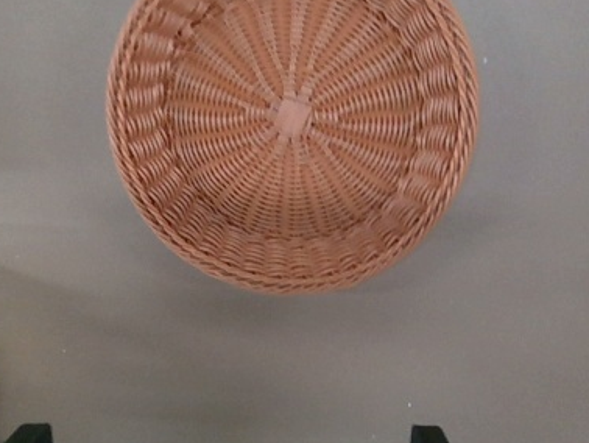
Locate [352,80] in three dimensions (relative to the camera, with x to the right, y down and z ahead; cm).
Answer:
(4.9, -11.8, 51.1)

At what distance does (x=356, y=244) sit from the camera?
1.712 ft

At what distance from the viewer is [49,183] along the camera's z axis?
557 millimetres

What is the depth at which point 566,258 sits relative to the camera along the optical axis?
0.55 m

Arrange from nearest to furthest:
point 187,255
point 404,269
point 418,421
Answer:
point 187,255 → point 404,269 → point 418,421

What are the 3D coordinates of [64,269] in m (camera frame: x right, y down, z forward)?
(-0.222, 0.046, 0.576)

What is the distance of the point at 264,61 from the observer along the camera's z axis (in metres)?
0.51

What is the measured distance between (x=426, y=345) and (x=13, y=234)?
1.339 ft

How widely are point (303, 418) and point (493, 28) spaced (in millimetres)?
400

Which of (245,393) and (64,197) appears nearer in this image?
(64,197)

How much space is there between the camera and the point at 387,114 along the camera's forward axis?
516mm

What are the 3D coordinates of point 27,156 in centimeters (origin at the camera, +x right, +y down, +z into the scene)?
(-24.6, -5.9, 55.2)

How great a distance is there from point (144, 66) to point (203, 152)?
0.09 m

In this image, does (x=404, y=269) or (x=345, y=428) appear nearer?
(x=404, y=269)

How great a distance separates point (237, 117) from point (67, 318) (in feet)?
0.86

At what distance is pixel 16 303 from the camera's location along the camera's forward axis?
587 millimetres

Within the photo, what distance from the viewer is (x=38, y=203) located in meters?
0.56

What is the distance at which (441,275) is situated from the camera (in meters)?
0.56

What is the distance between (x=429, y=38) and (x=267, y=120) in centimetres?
14.7

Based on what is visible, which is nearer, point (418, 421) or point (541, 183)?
point (541, 183)

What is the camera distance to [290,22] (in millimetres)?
503

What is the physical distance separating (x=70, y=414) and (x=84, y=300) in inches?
5.10

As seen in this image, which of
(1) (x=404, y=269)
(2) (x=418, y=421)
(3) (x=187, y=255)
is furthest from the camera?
(2) (x=418, y=421)
